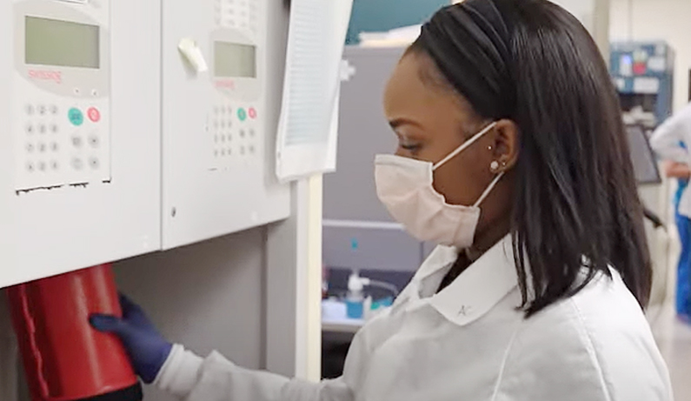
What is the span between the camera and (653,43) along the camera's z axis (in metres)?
7.66

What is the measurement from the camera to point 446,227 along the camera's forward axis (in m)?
1.18

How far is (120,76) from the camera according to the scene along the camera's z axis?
2.94 feet

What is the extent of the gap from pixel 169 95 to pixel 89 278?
0.84 ft

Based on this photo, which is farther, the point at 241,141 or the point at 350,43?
the point at 350,43

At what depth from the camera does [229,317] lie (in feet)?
4.61

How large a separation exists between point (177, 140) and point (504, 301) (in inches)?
16.6

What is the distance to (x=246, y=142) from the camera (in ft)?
3.87

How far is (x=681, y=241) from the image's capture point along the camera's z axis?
5.81 m

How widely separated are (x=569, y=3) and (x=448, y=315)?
9.37ft

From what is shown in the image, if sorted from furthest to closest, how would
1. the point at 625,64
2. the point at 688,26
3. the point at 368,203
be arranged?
the point at 688,26, the point at 625,64, the point at 368,203

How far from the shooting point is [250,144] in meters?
1.19

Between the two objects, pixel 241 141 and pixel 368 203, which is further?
pixel 368 203

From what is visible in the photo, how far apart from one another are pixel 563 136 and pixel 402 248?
167cm

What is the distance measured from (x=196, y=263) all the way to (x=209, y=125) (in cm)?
38

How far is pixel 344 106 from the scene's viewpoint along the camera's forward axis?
9.31ft

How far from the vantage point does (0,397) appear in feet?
4.33

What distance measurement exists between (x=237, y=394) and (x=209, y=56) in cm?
48

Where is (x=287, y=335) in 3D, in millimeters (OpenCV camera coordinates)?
(-84, 194, 1360)

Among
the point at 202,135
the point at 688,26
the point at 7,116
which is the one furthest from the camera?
the point at 688,26

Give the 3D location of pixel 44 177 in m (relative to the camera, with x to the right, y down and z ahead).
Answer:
(-0.25, -0.02, 0.79)

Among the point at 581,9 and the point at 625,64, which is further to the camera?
the point at 625,64

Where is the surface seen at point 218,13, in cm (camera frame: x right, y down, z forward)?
(-15, -22, 110)
